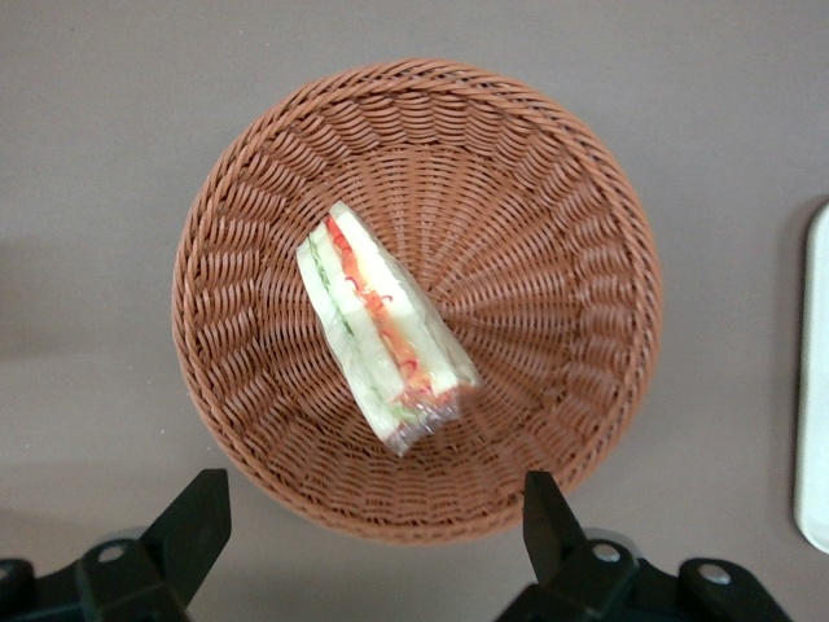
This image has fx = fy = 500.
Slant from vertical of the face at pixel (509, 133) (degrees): 23
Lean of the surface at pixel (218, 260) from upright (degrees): 28
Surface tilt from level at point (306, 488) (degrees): 59
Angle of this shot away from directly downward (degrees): 8
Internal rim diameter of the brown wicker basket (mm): 272
